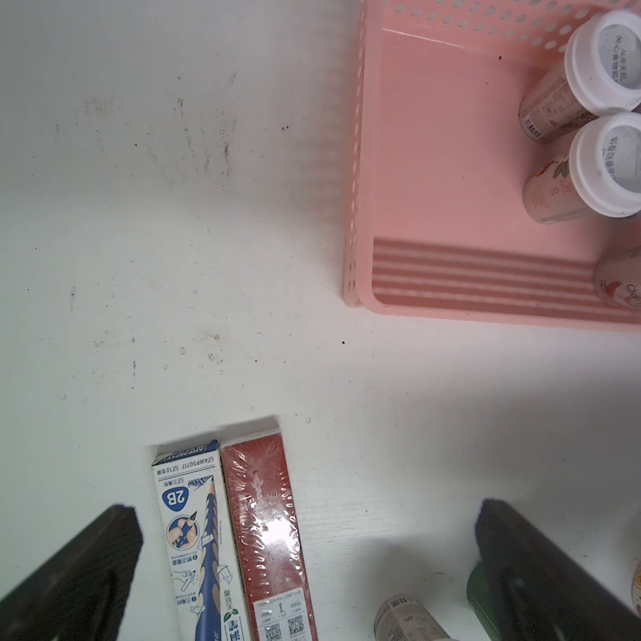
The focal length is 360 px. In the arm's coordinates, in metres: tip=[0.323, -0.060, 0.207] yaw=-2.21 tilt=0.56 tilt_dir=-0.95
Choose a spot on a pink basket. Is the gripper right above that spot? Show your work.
Pink basket: at (450, 252)
Going straight down, the gripper lands at: (265, 399)
Gap right in the picture ~ 0.165 m
Gap up in the picture ~ 0.117 m
Picture right, in the arm's axes = (cos(yaw), sin(yaw)) = (cos(-2.21), sin(-2.21)) = (-0.597, -0.803)
Picture up, in the arm's axes = (-sin(yaw), cos(yaw)) = (0.803, -0.597)
Move = gap right * picture right + gap up * picture up = 0.165 * (-0.597, -0.803) + 0.117 * (0.803, -0.597) = (-0.005, -0.202) m
New position = tip + move = (0.323, -0.060) + (-0.005, -0.202) = (0.318, -0.262) m
Distance to move = sqrt((-0.005)**2 + (-0.202)**2) = 0.202 m
Lined up (within 0.02 m)? 0.202 >= 0.02, so no
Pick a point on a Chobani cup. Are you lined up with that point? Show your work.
Chobani cup: at (603, 78)
Going straight down, the gripper lands at: (265, 399)
Gap right in the picture ~ 0.242 m
Gap up in the picture ~ 0.223 m
Picture right, in the arm's axes = (cos(yaw), sin(yaw)) = (cos(-2.21), sin(-2.21)) = (-0.597, -0.803)
Picture up, in the arm's axes = (-sin(yaw), cos(yaw)) = (0.803, -0.597)
Move = gap right * picture right + gap up * picture up = 0.242 * (-0.597, -0.803) + 0.223 * (0.803, -0.597) = (0.035, -0.327) m
New position = tip + move = (0.323, -0.060) + (0.035, -0.327) = (0.358, -0.387) m
Distance to move = sqrt(0.035**2 + (-0.327)**2) = 0.329 m
Lined up (within 0.02 m)? 0.329 >= 0.02, so no
